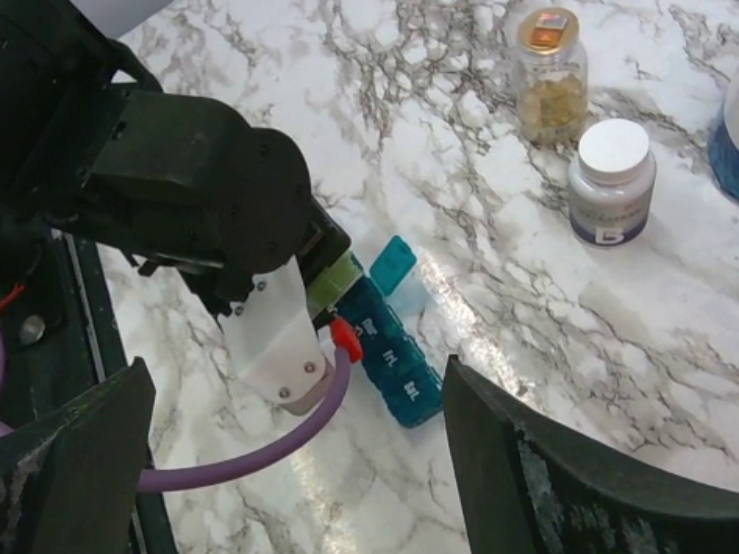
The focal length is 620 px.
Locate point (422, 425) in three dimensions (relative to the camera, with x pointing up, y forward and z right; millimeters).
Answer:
(-102, 423, 36)

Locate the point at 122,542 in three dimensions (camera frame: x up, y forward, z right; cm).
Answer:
(-5.5, 12.1, -5.1)

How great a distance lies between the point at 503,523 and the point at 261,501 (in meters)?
0.362

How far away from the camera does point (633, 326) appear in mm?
413

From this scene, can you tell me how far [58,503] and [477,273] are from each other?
1.292 feet

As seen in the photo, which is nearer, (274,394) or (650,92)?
(274,394)

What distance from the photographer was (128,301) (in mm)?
549

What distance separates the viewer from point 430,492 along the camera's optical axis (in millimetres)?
403

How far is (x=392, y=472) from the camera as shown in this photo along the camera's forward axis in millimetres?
415

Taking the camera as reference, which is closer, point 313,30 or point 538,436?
point 538,436

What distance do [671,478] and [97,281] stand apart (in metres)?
0.577

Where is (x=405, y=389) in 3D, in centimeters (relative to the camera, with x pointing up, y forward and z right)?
(-7.6, 41.3, 2.4)

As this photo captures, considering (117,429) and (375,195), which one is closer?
(117,429)

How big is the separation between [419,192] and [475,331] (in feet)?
0.427

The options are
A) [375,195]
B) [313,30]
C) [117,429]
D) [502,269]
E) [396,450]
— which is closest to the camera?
[117,429]

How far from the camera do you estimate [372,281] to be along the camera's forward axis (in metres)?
0.459

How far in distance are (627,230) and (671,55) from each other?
0.560 feet

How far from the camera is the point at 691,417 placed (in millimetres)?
380

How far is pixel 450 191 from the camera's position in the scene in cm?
49.9

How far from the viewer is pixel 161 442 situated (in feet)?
1.562

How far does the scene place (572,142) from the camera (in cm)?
48.7

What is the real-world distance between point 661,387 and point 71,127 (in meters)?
0.362

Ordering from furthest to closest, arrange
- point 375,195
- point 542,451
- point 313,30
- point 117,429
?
point 313,30 > point 375,195 > point 117,429 > point 542,451
